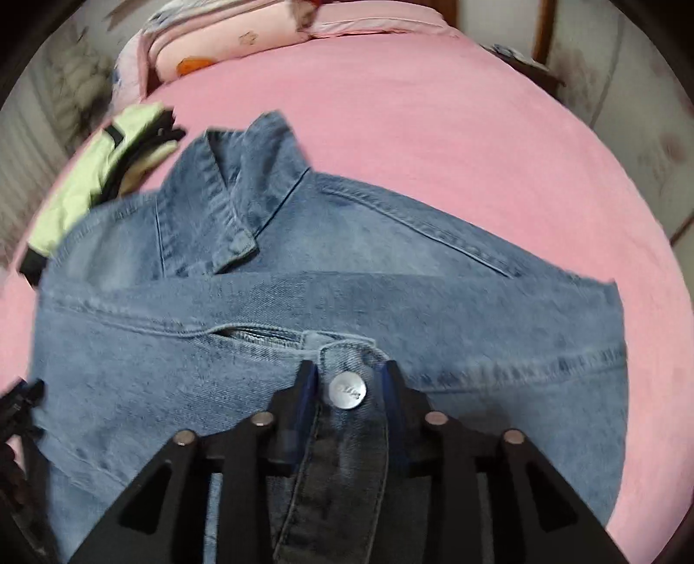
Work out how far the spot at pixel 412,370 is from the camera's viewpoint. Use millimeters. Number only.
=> 117
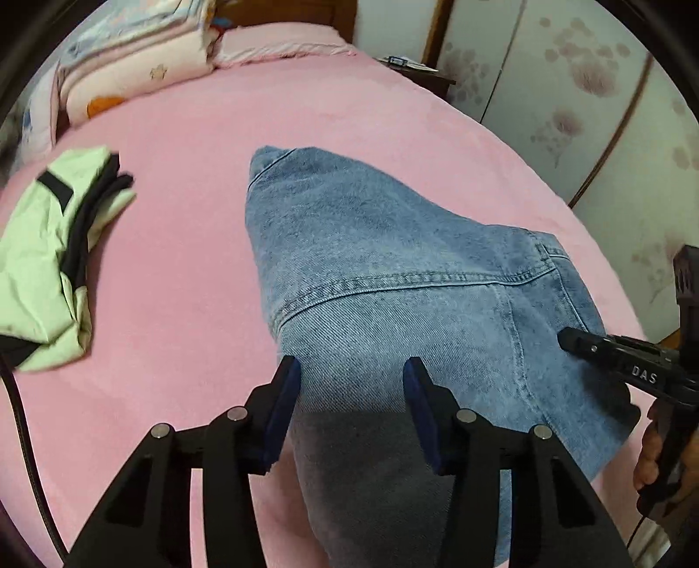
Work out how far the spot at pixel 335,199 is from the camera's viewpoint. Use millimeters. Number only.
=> 168
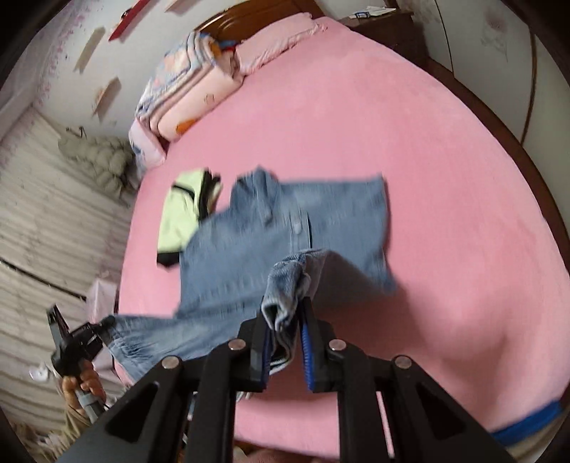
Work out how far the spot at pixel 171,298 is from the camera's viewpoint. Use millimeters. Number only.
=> 635
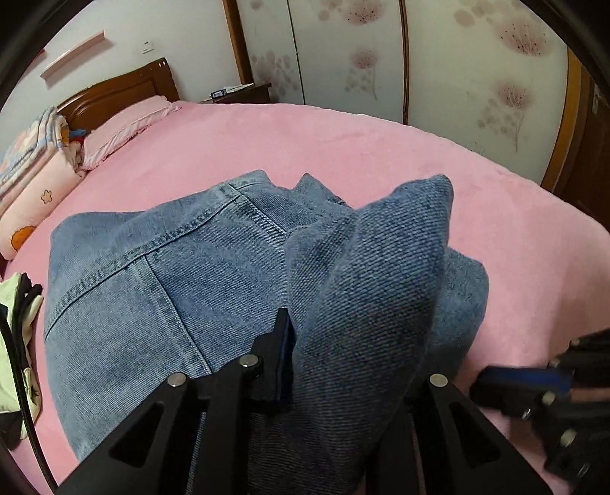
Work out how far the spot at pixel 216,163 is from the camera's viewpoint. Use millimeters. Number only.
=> 355
